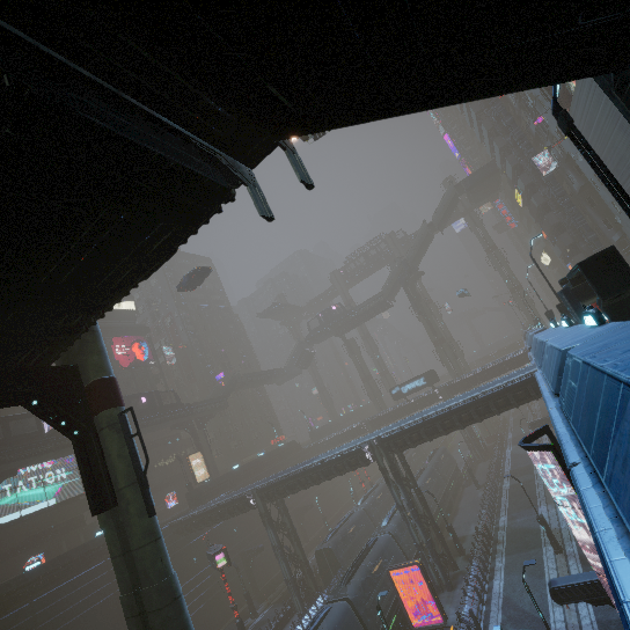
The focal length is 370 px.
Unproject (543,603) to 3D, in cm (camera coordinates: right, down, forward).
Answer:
(1346, 1706, 2117)

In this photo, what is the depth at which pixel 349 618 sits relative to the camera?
2149cm

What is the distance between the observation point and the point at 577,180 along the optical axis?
3848 centimetres

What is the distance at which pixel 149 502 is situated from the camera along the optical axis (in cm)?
1146

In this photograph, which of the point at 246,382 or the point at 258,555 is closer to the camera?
the point at 258,555

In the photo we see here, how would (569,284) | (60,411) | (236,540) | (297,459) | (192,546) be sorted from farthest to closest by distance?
(297,459)
(236,540)
(192,546)
(569,284)
(60,411)

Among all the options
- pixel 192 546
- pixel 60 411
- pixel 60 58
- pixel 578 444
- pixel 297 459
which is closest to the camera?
pixel 578 444

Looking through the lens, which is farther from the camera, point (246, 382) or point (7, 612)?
point (246, 382)

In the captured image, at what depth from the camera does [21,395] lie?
11.3 meters

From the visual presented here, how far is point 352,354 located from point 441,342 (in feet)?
56.8

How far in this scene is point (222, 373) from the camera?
73.9 metres

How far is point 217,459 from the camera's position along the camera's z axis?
217 ft

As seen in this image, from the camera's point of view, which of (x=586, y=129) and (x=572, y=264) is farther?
(x=572, y=264)

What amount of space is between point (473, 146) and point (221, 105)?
87.2 meters

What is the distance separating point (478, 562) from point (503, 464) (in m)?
23.8

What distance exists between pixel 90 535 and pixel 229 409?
3133 centimetres

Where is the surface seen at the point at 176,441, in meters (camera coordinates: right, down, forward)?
(-21.87, 20.16, 58.35)

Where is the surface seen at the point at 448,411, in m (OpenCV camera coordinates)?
(9.64, 7.03, 26.39)

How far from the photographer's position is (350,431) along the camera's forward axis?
62179 millimetres

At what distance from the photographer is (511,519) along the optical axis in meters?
32.7

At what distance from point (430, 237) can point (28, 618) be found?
66485mm

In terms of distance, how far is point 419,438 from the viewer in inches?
1094

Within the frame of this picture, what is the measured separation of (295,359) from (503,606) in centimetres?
5420
